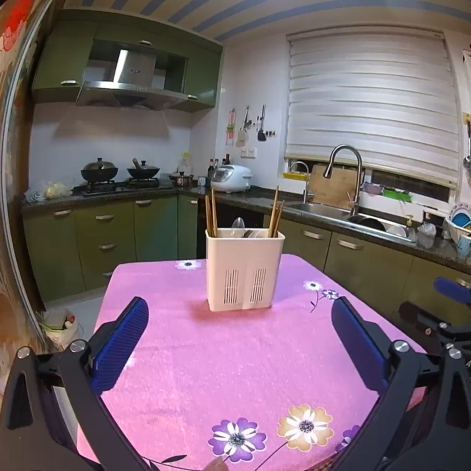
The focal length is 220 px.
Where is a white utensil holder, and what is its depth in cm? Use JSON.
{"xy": [242, 267], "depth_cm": 40.8}
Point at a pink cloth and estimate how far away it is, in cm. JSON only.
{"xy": [200, 368], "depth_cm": 28.8}
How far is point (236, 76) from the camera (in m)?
1.814
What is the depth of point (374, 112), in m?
1.170
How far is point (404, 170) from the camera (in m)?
1.130
